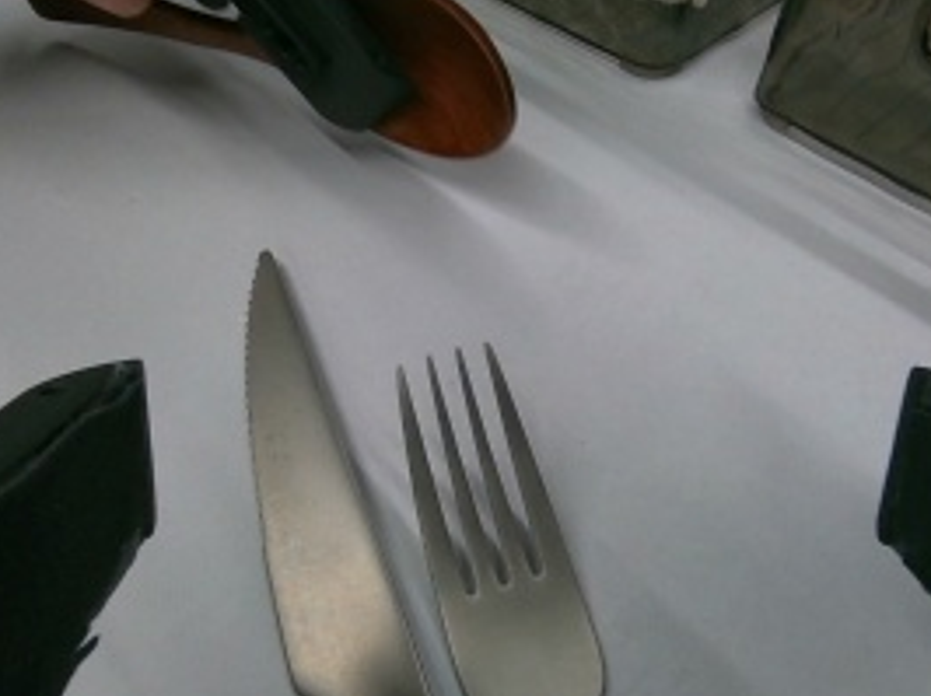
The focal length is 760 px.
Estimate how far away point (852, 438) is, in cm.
14.2
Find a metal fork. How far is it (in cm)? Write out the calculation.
Position in the image: (516, 620)
Opposite edges: (433, 576), (559, 534)
Apparent span = sqrt((559 - 433)^2 + (576 - 534)^2) = 133 px
True span ≈ 2.3 cm
Depth = focal length * true span / apparent span = 760 * 2.3 / 133 = 13.1 cm
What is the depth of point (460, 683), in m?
0.119
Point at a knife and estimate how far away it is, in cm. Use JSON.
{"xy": [348, 641], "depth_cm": 12.3}
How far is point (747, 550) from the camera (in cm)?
13.0
